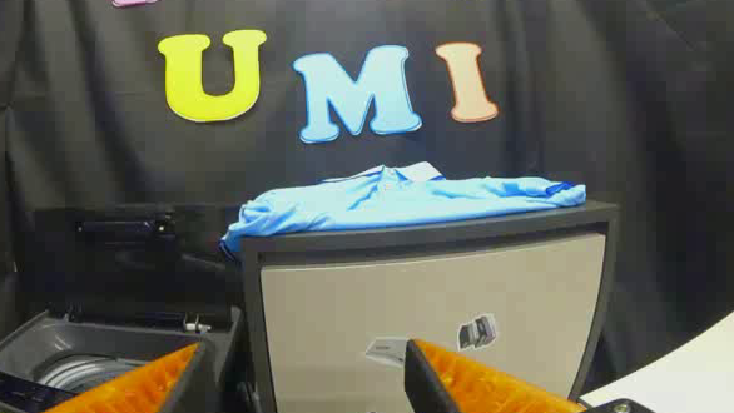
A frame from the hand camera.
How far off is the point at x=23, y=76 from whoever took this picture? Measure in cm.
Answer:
It's roughly 81.2 centimeters from the lens.
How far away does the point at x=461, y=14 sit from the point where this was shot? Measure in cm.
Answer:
120.6 centimeters or so.
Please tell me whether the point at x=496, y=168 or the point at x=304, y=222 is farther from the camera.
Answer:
The more distant is the point at x=496, y=168.
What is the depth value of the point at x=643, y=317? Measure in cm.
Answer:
Estimated at 85.5 centimeters.
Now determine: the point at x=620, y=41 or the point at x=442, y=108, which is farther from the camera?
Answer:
The point at x=442, y=108 lies farther out.
